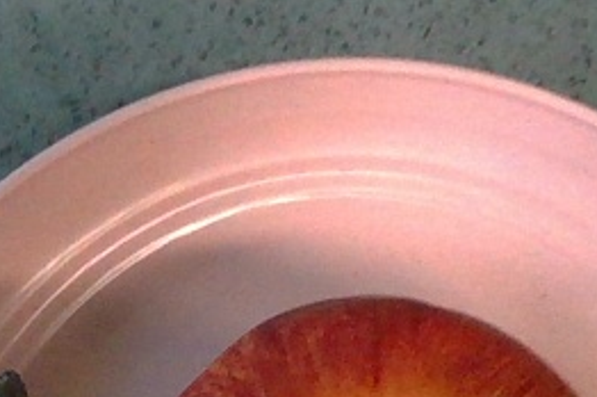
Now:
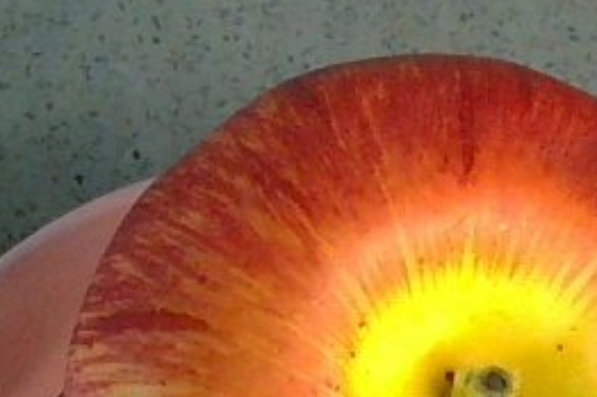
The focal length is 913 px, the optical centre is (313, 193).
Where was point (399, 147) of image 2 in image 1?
moved
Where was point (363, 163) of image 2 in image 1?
moved
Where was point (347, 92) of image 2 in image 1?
moved
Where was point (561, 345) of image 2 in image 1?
moved
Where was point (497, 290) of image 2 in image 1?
moved
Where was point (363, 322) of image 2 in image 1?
moved
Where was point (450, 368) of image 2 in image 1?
moved
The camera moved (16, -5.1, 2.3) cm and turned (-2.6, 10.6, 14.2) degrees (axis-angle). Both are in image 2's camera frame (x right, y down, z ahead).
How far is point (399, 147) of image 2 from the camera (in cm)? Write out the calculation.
In image 1: it moved, so can't triangulate
Depth ≈ 7.8 cm
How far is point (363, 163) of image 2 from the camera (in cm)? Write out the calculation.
In image 1: it moved, so can't triangulate
Depth ≈ 7.7 cm
